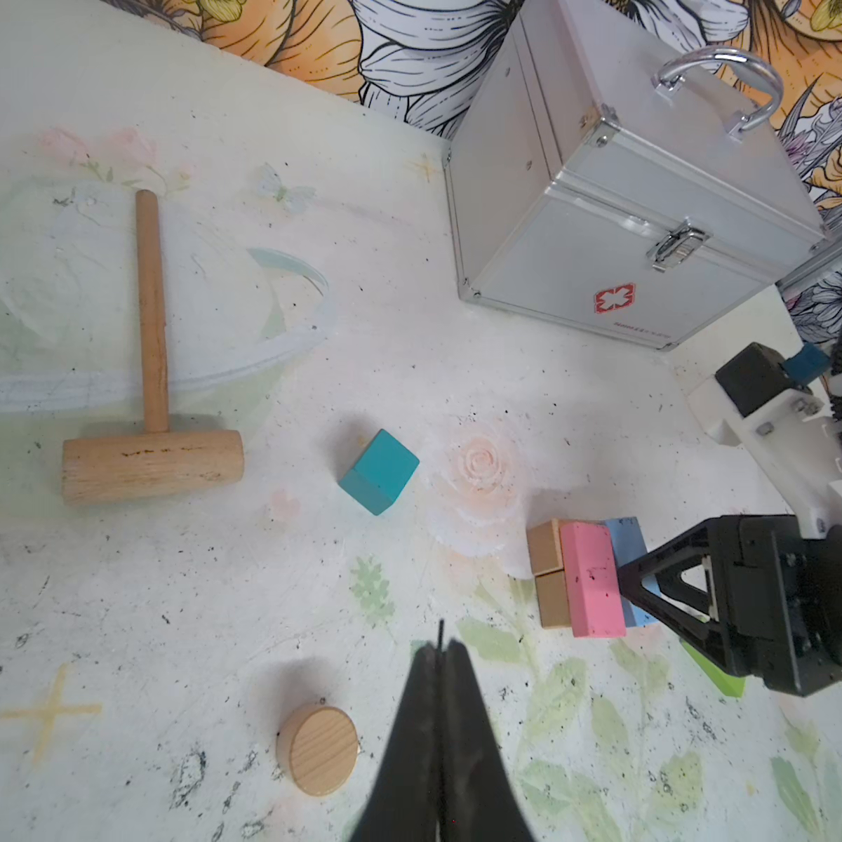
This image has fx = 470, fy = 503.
Suppose the pink brick at 588,548 was accidentally set down in the teal cube at 372,480's spot. To return it, should it go left or right in this view?
=> right
If the image is revealed gradually from the bottom up, which of the pink brick at 588,548 or the short tan wooden cylinder at 316,738 appears last?
=> the pink brick
Were the photo printed and hung upside down on a wall, which of the short tan wooden cylinder at 316,738 or the pink brick at 588,548 would be seen nearer the floor?
=> the pink brick
